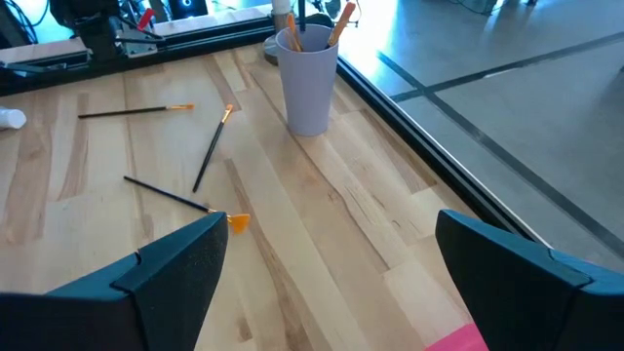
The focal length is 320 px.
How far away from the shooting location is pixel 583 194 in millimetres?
1456

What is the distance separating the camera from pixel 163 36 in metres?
0.619

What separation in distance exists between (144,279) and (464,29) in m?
3.150

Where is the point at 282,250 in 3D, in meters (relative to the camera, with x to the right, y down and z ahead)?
(-0.029, 0.081, 0.331)

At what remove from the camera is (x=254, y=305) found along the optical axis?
29.3cm

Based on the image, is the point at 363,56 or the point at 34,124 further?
the point at 363,56

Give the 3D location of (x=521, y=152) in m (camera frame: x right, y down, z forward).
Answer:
(1.110, -0.102, 1.652)

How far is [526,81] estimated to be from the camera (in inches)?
83.06

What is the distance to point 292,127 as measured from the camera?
45.7 centimetres

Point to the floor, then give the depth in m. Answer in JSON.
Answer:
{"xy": [391, 23], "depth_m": 2.734}

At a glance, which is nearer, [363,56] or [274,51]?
[274,51]

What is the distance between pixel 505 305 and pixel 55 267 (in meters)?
0.395

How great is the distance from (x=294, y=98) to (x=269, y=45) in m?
0.241

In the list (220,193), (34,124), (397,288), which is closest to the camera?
(397,288)

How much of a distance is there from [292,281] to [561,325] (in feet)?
0.874

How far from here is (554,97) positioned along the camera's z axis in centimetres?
198.6

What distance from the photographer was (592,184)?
58.90 inches

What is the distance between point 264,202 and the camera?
0.374m
